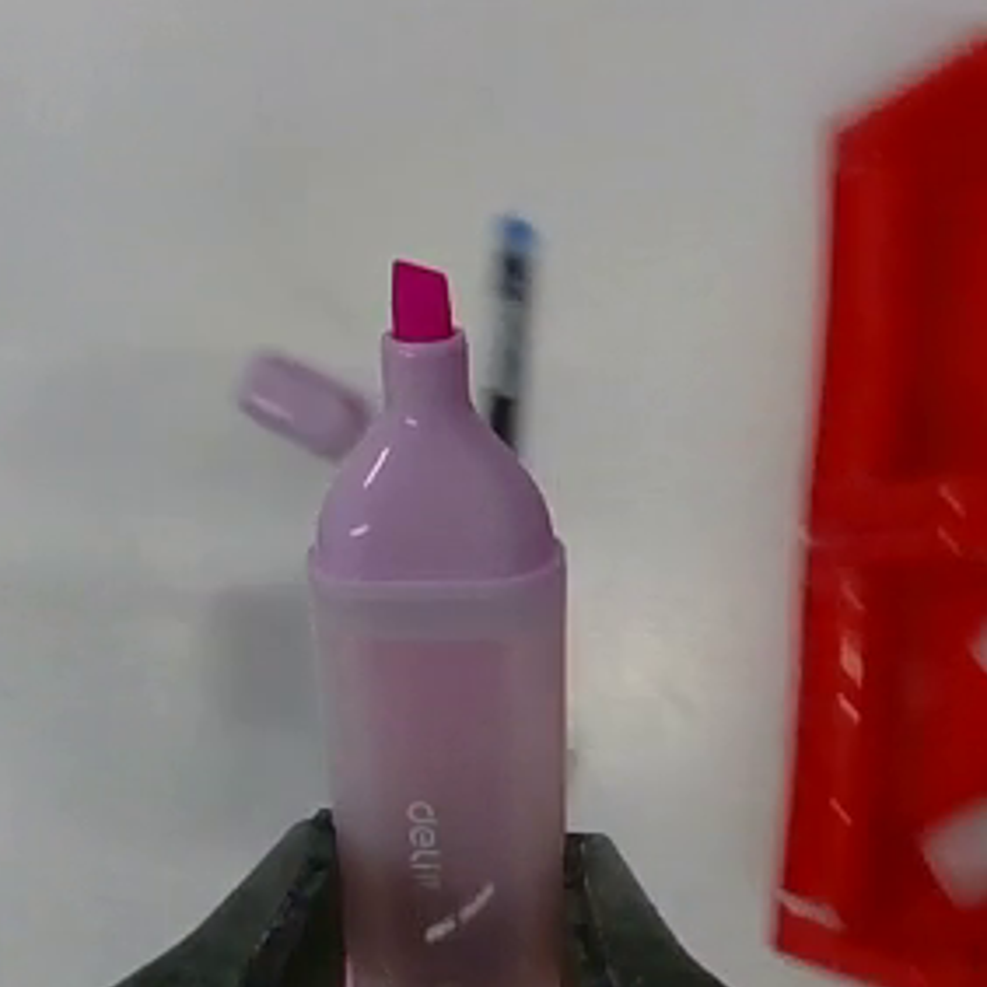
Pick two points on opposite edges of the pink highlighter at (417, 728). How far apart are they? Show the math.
True span ≈ 2.4 cm
Opposite edges: (330, 728), (565, 728)
Apparent span = 565 − 330 = 235 px
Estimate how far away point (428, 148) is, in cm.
46.6
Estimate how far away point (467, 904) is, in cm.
14.2
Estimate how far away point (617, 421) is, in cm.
44.2
